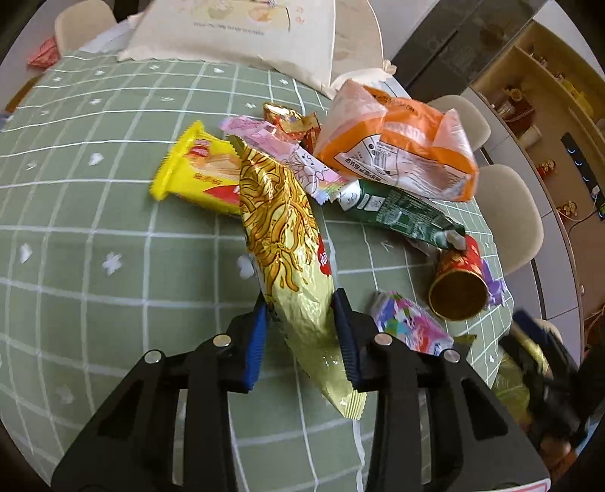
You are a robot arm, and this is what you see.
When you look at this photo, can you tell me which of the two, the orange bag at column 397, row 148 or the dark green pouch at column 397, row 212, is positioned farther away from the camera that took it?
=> It's the dark green pouch.
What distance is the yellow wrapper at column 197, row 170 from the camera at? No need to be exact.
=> Depth: 15 centimeters.
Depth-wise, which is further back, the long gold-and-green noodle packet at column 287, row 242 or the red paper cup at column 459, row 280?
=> It would be the red paper cup.
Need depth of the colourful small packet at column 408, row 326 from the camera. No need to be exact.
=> Roughly 18 centimeters from the viewpoint.
